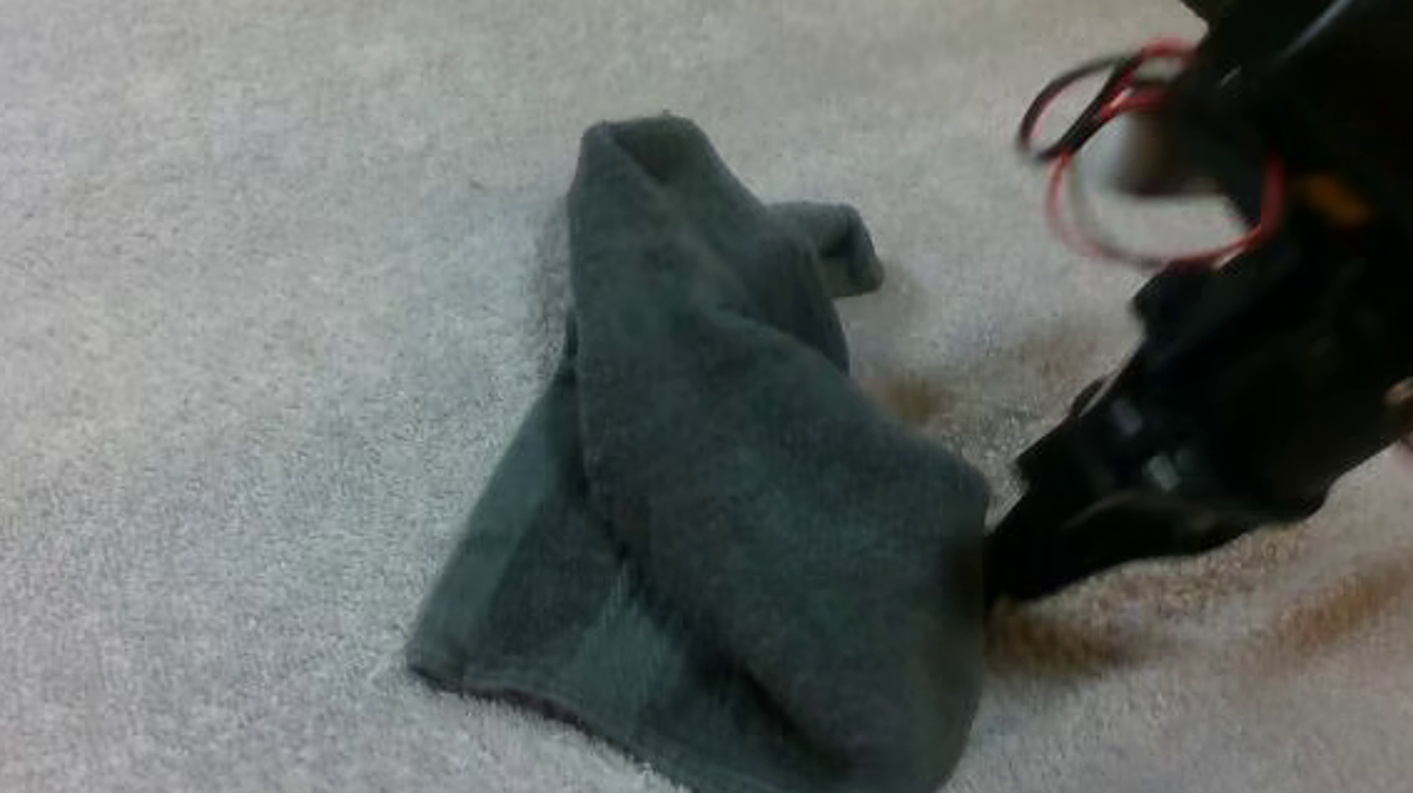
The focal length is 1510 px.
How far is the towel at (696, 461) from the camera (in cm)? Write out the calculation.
True size ≈ 13.4 cm
Edge pixels: (535, 406), (981, 559)
Size in the image = √((981 - 535)² + (559 - 406)²) = 472 px
Depth = focal length × true size / size in the image = 1510 × 13.4 / 472 = 42.9 cm
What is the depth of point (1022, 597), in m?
0.428
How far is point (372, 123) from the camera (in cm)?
48.5
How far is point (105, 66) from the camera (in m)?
0.464
